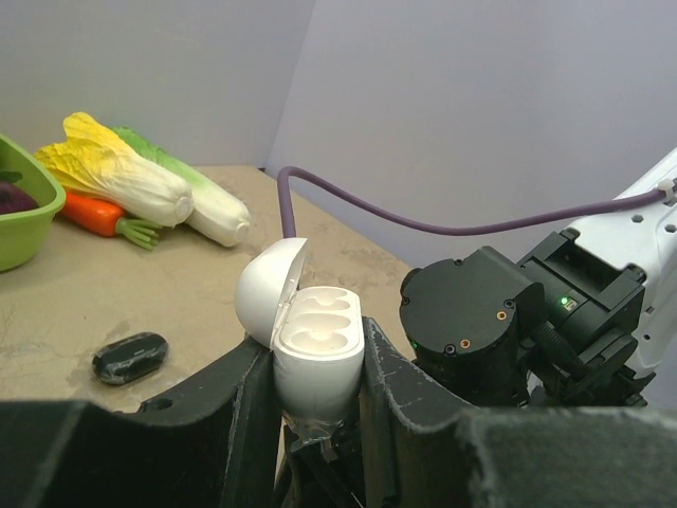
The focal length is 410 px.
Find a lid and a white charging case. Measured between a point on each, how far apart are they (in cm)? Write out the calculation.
Lid: at (269, 280), depth: about 11.1 cm
White charging case: at (311, 325), depth: about 11.5 cm
Offset in the image plane: about 1.7 cm
Depth offset = 11.5 - 11.1 = 0.4 cm
Total distance = sqrt(offset in the image plane^2 + depth offset^2) = sqrt(1.7^2 + 0.4^2) = 1.7 cm
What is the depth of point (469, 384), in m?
0.199
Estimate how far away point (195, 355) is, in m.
0.423
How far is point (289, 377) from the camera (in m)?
0.103
